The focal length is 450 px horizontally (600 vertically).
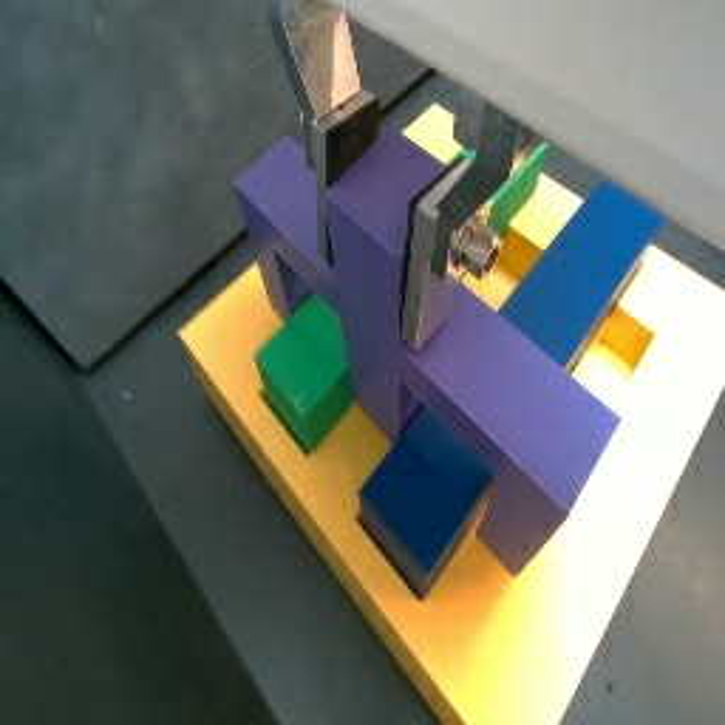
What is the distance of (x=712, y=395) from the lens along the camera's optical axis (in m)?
0.220

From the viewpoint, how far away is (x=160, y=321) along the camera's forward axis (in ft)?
1.080

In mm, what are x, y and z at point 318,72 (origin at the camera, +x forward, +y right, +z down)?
(123, -10, -62)

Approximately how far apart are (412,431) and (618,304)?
0.479 feet

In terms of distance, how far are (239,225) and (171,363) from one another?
10.0 cm

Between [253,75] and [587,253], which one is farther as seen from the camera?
[253,75]

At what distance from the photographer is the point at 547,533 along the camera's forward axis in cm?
13.9

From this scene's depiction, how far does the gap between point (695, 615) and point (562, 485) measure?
0.166 metres

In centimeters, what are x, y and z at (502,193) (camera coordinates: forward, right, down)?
(25.1, 8.4, -7.3)

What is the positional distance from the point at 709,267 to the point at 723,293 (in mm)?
98

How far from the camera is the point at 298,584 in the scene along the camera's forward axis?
24.2 centimetres

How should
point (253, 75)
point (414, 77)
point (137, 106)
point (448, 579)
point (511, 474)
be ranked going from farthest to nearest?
point (414, 77)
point (253, 75)
point (137, 106)
point (448, 579)
point (511, 474)

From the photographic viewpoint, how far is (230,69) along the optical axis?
343mm

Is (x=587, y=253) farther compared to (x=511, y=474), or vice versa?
(x=587, y=253)

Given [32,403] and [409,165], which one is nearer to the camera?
[409,165]

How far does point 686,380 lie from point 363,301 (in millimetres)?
183

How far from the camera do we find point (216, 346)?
24.9 centimetres

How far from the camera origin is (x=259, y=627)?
233mm

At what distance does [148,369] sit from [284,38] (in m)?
0.241

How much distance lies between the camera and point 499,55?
0.068 meters

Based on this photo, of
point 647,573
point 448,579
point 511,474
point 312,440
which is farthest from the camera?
point 647,573

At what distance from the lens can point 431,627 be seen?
181 mm

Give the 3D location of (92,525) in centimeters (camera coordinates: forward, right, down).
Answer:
(20.1, -12.0, 5.5)
